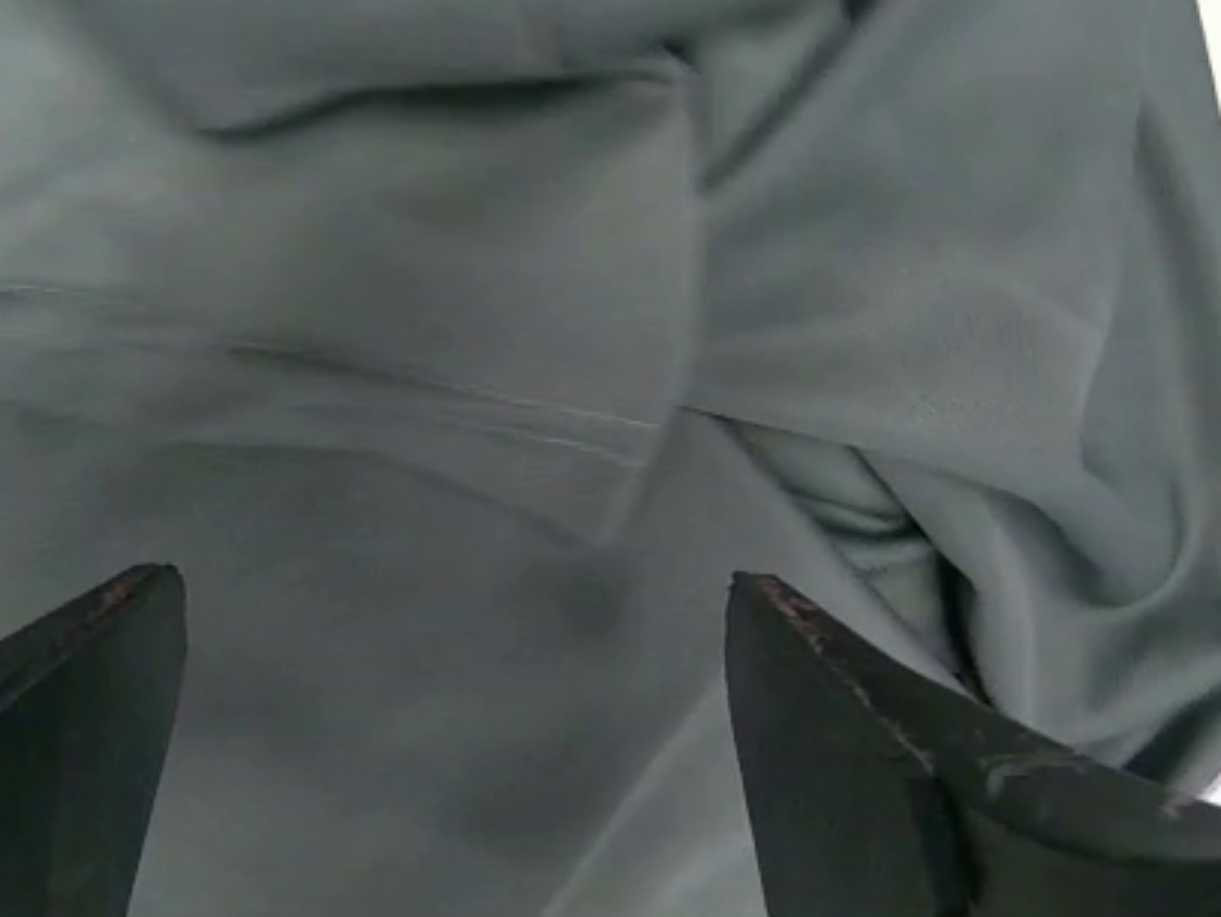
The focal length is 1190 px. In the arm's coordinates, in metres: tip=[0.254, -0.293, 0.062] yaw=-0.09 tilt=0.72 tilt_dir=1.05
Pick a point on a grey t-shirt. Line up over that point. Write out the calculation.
Grey t-shirt: pixel (470, 196)
Going straight down, the gripper lands at: (354, 494)
Error right in the image ≈ 0.020 m
Error up in the image ≈ 0.048 m
Image right, in the arm's axes = (cos(yaw), sin(yaw)) = (cos(-0.09), sin(-0.09)) = (0.996, -0.090)
Image up, in the arm's axes = (-sin(yaw), cos(yaw)) = (0.090, 0.996)
Move = error right × image right + error up × image up = 0.020 × (0.996, -0.090) + 0.048 × (0.090, 0.996) = (0.024, 0.046) m
Target = tip + move = (0.254, -0.293) + (0.024, 0.046) = (0.278, -0.247) m
Length of the move = √(0.024² + 0.046²) = 0.052 m
Already lined up (within 0.02 m)? 0.052 ≥ 0.02, so no
